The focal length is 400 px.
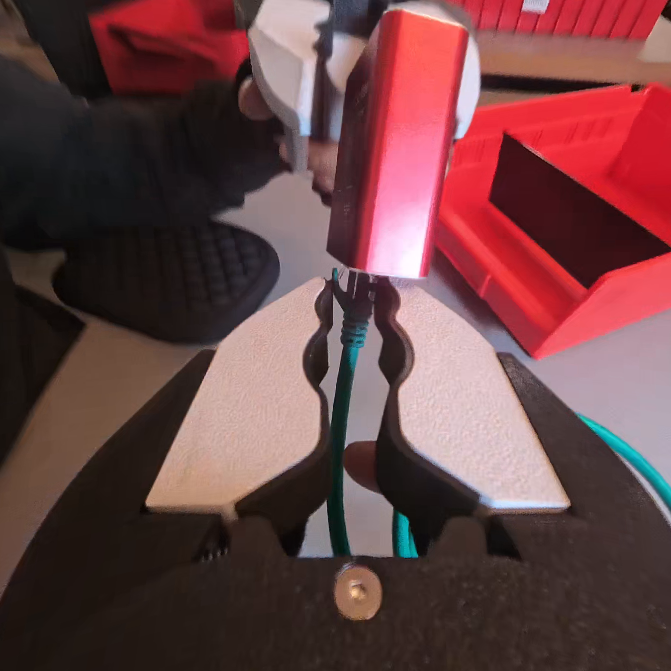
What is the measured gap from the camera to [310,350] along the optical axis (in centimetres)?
9.6

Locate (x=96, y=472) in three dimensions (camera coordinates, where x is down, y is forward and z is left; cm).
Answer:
(2.2, 7.2, 4.0)

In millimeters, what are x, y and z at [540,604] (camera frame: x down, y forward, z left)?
(32, 49, -25)

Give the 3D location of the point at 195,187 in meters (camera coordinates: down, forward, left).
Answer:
(-0.124, 0.332, 0.114)

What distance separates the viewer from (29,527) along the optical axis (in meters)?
0.244

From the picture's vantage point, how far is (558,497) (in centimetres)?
6.4

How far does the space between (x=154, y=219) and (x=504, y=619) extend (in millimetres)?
377

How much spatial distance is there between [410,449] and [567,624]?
0.102 feet

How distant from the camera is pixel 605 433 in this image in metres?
0.258

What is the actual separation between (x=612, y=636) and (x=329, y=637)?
0.032m

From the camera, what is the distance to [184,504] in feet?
0.219

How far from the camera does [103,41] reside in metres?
0.687

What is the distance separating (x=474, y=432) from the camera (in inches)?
2.95

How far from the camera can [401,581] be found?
0.172ft

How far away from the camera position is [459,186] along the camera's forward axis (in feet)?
1.293
